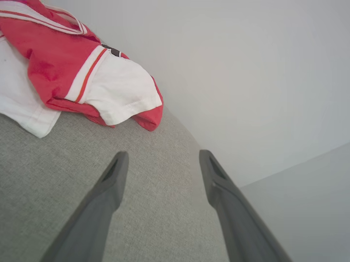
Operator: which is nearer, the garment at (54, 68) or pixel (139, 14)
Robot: The garment at (54, 68).
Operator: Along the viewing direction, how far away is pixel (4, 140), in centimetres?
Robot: 14.9 cm.
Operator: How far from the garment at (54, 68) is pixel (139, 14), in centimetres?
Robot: 43.7 cm.
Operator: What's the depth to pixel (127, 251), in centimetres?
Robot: 18.0 cm.
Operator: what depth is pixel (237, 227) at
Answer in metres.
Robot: 0.065 m.
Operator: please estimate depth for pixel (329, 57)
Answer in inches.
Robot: 20.9 in.
